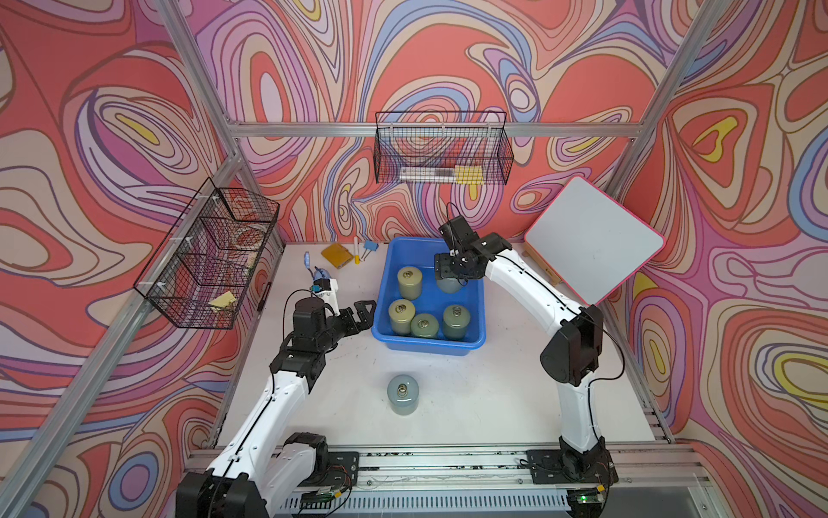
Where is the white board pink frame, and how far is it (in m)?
(596, 248), 0.975 m
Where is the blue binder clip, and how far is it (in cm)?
(369, 246), 120.9 cm
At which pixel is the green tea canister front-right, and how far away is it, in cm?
(456, 317), 91.4 cm
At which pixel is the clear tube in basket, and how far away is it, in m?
(439, 174), 0.828 m
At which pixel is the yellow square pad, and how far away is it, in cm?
(337, 254), 118.0 cm
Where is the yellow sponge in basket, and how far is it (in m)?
(226, 298), 0.728 m
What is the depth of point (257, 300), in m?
1.104
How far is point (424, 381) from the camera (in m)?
0.890
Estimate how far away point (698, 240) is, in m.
0.745
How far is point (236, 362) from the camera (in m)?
0.973
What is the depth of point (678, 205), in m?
0.805
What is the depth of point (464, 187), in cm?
109.3
